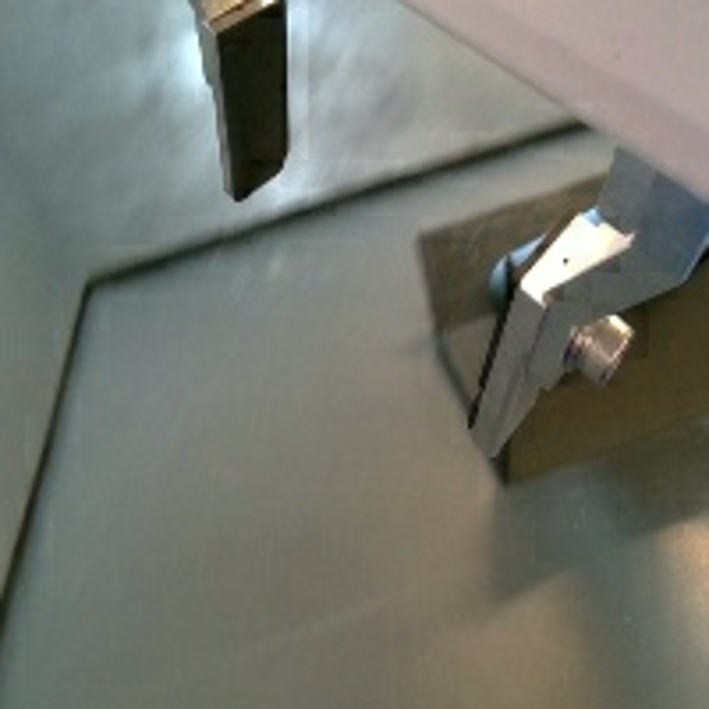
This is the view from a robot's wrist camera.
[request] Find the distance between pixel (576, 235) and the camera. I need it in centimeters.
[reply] 10.3cm
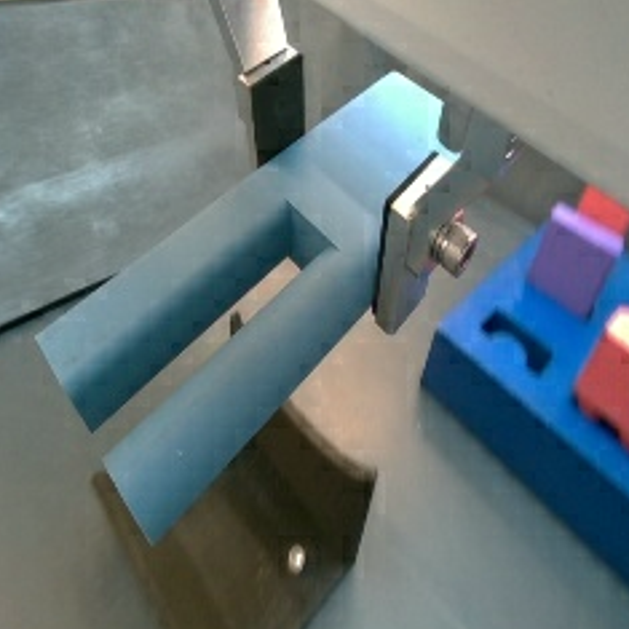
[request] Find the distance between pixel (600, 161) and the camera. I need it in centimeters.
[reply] 6.2cm
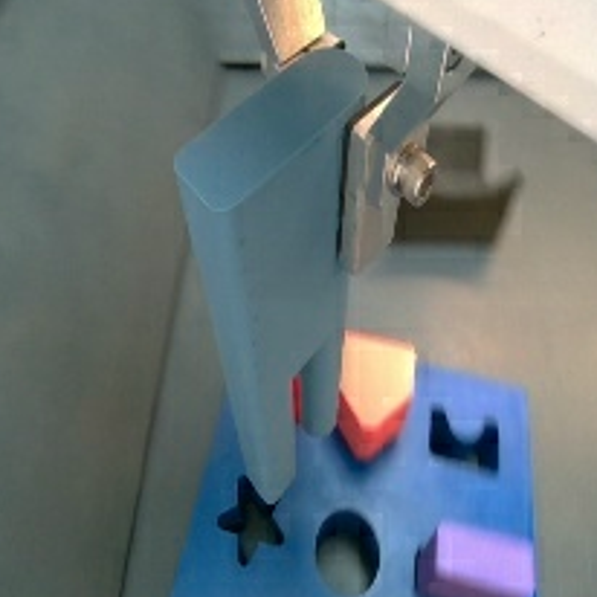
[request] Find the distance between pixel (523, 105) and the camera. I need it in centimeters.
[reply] 57.8cm
